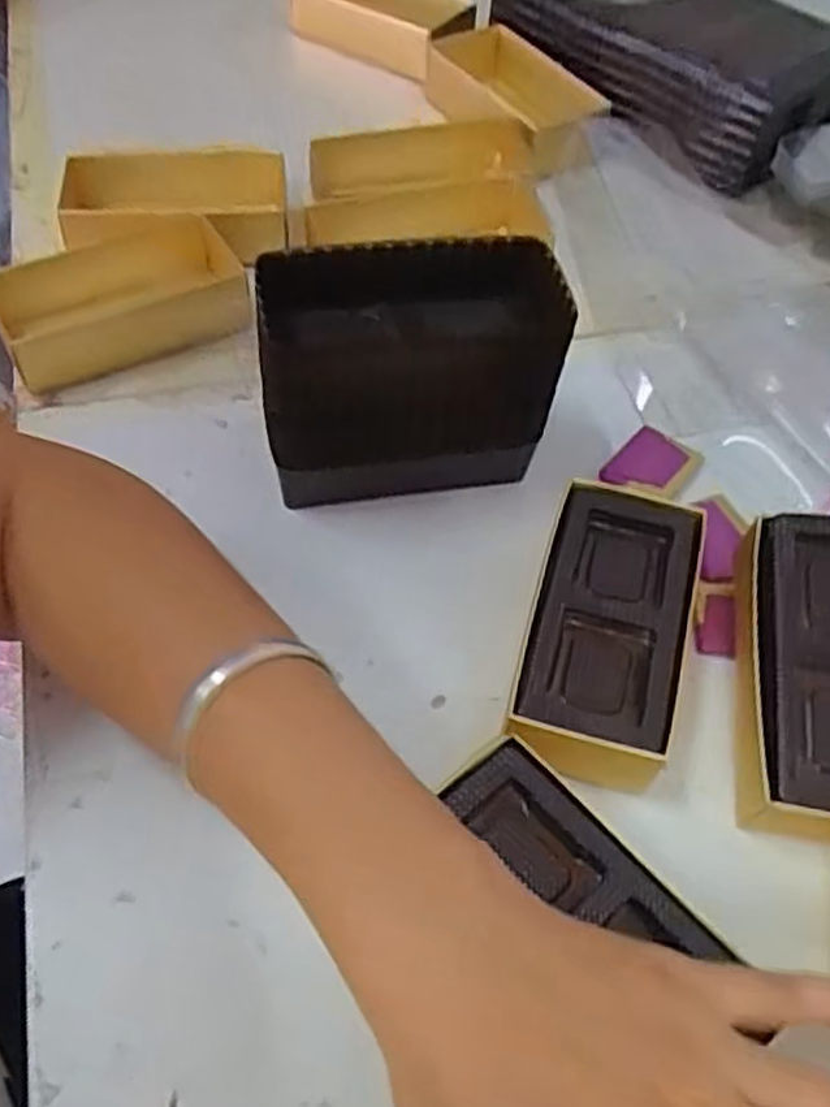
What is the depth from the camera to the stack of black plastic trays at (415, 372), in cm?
36.6
